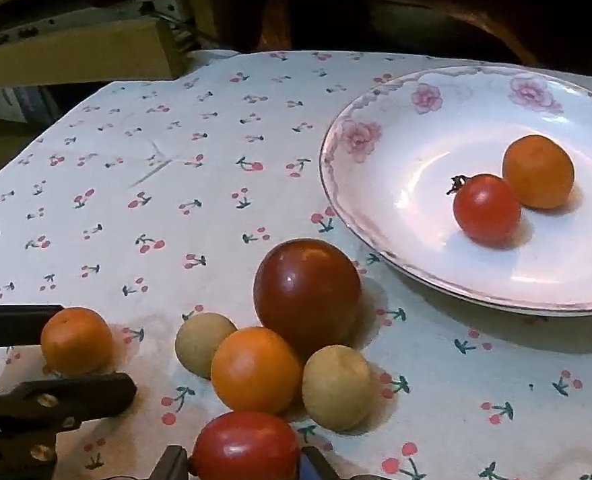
Q: Roughly how far is pixel (384, 330) from the red tomato @ (245, 454) in the actual scene in cm?
A: 8.7
Q: Roughly how far is pixel (492, 271) from pixel (172, 228) in the actual scene in cm?
A: 16.2
Q: Roughly how far is pixel (262, 446) from pixel (23, 131) in the actual scene in cm?
A: 78.9
